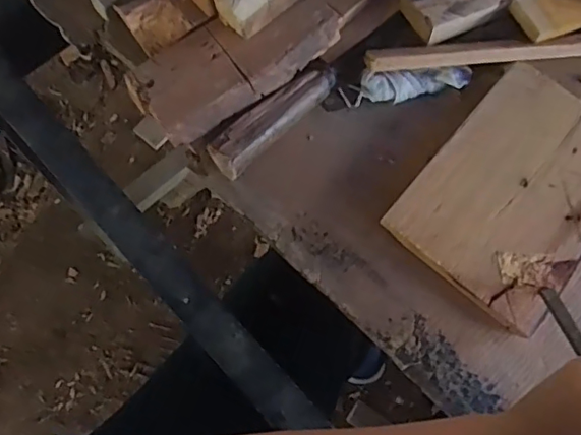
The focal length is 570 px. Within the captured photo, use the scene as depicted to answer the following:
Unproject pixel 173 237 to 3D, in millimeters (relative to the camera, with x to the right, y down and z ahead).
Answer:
(-241, 41, 1168)

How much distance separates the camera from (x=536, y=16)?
1.576ft

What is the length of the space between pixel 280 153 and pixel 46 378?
826mm

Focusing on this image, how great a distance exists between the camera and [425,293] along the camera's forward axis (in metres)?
0.43

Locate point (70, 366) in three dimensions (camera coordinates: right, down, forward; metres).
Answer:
(-0.420, 0.285, 1.075)

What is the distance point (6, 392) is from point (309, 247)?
0.86 meters

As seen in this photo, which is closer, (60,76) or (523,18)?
(523,18)

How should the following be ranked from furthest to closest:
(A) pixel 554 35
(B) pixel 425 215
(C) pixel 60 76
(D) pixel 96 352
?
(C) pixel 60 76 → (D) pixel 96 352 → (A) pixel 554 35 → (B) pixel 425 215

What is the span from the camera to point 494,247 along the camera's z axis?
0.43 meters

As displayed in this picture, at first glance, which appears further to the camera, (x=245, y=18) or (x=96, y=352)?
(x=96, y=352)

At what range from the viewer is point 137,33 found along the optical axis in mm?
470

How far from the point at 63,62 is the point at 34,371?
691 millimetres

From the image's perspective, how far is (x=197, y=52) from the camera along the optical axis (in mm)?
451

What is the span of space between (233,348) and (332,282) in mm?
90

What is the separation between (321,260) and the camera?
1.433 ft

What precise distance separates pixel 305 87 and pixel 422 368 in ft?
0.77

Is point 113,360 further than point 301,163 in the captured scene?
Yes

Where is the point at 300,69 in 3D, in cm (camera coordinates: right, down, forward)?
(0.8, -11.8, 45.7)

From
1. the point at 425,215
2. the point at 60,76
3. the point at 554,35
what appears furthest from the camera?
the point at 60,76

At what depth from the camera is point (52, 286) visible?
112.0 centimetres

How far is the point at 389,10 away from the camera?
503mm

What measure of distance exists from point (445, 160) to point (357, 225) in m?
0.09

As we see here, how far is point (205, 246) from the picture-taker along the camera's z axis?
1.17 m
